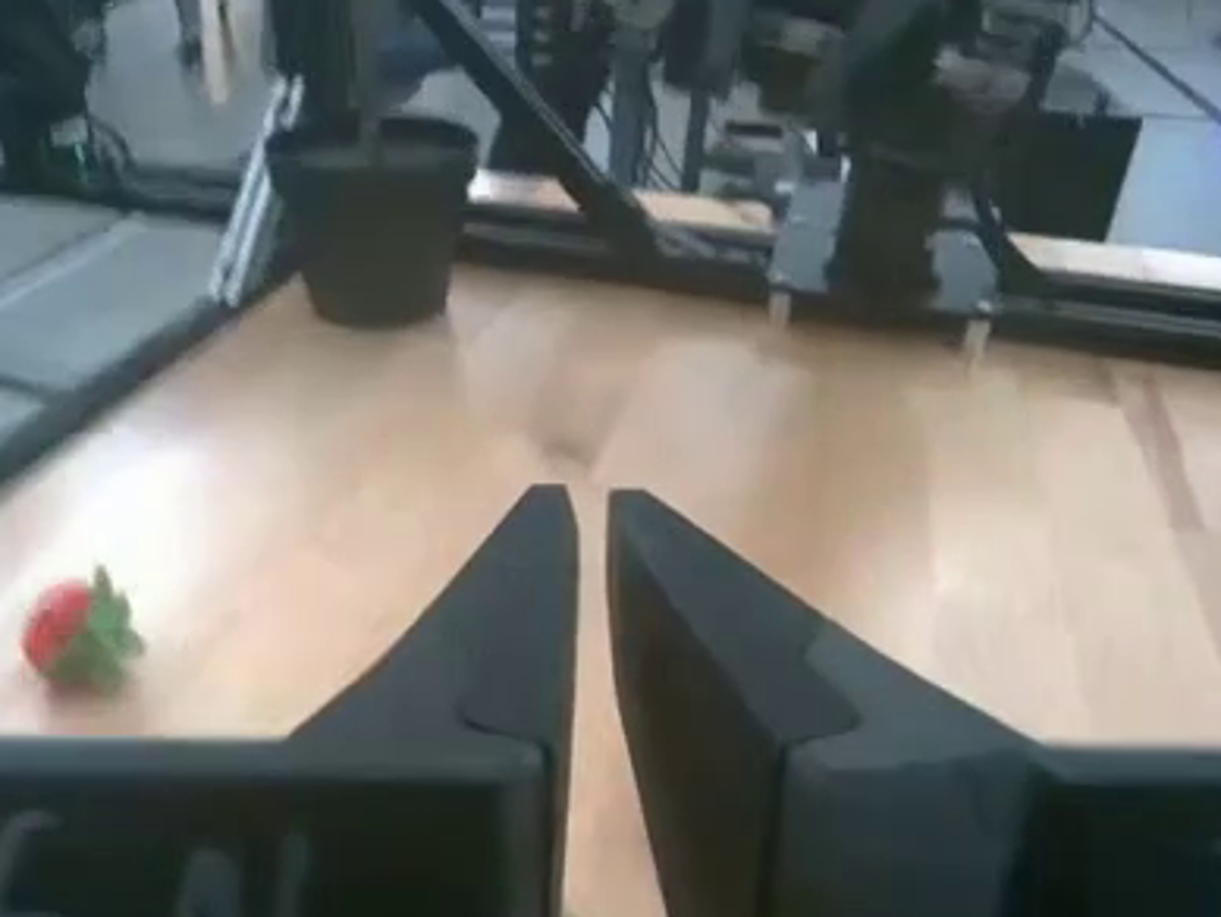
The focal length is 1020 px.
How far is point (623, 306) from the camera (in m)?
0.612
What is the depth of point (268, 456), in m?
0.466
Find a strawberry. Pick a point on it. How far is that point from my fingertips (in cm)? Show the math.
Where the fingertips would meet: pixel (585, 562), depth ≈ 10.9 cm
Strawberry: pixel (83, 642), depth ≈ 32.3 cm
Forward = object depth - fingertip depth = 32.3 - 10.9 = 21.4 cm
Right of the fingertips ≈ -13.9 cm
Down from the fingertips ≈ 6.2 cm
Total distance = √(forward² + right² + down²) = √(21.4² + (-13.9)² + 6.2²) = 26.3 cm
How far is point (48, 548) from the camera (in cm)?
40.4
